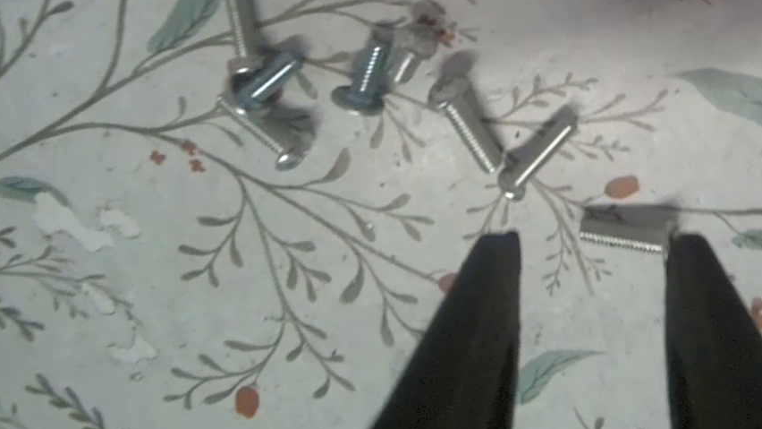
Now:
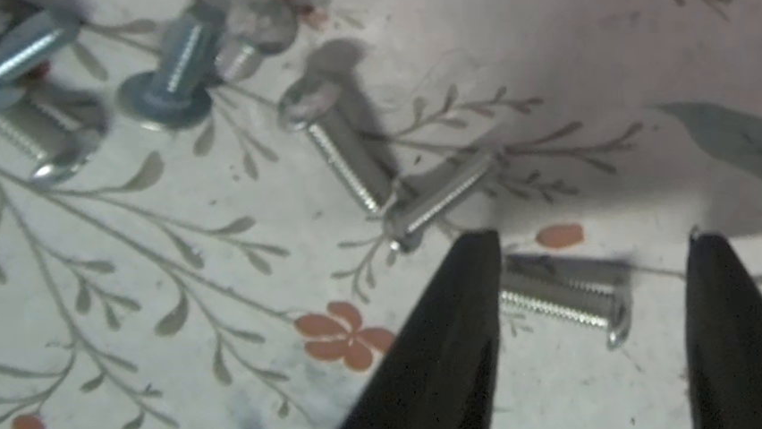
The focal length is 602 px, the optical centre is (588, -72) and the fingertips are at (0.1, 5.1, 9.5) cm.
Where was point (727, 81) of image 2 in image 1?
[720, 50]
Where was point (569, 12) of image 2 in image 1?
[606, 12]
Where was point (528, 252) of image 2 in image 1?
[600, 203]
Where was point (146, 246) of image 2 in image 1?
[336, 226]
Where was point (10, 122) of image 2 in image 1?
[261, 128]
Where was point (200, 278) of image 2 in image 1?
[372, 249]
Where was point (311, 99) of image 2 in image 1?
[448, 89]
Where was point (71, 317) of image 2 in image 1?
[283, 293]
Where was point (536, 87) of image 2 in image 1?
[591, 70]
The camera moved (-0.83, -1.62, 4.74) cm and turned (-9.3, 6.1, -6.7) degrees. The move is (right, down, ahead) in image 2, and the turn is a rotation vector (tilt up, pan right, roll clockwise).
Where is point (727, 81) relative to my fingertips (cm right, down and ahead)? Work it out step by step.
Match in image 1: (720, 50)
Lens distortion: small
Corrected for the turn = (720, 50) rotated by (9.3, -6.1, 6.7) degrees = (643, -40)
Disparity in y = -40 - 81 = -121 px
Pixels from centre = -40 - (-72) = 32 px
Depth = (focal length * move down - pixels from centre * move ahead) / disparity = (602 * (-1.62) - 32 * 4.74) / (-121) = (-975.24 - 151.68) / (-121) = -1126.92 / (-121) = 9.3 cm
Right of the camera: about 2.2 cm
Down from the camera: about 2.2 cm
From the fingertips = (right, down, depth) - fingertips = (2.2, 2.2, 9.3) - (0.1, 5.1, 9.5) = (2.1, -2.9, -0.2) cm
Between the fingers? no
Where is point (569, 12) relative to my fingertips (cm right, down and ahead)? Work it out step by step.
Match in image 1: (606, 12)
Lens distortion: small
Corrected for the turn = (606, 12) rotated by (9.3, -6.1, 6.7) degrees = (538, -88)
Disparity in y = -88 - 12 = -100 px
Pixels from centre = -88 - (-72) = -16 px
Depth = (focal length * move down - pixels from centre * move ahead) / disparity = (602 * (-1.62) - (-16) * 4.74) / (-100) = (-975.24 - (-75.84)) / (-100) = -899.4 / (-100) = 9.0 cm
Right of the camera = (x - centre x) * depth / focal length = (569 - 588) * 9.0 / 602 = -0.3 cm
Down from the camera = (y - centre y) * depth / focal length = (12 - (-72)) * 9.0 / 602 = 1.3 cm
From the fingertips = (right, down, depth) - fingertips = (-0.3, 1.3, 9.0) - (0.1, 5.1, 9.5) = (-0.4, -3.8, -0.5) cm
Between the fingers? no
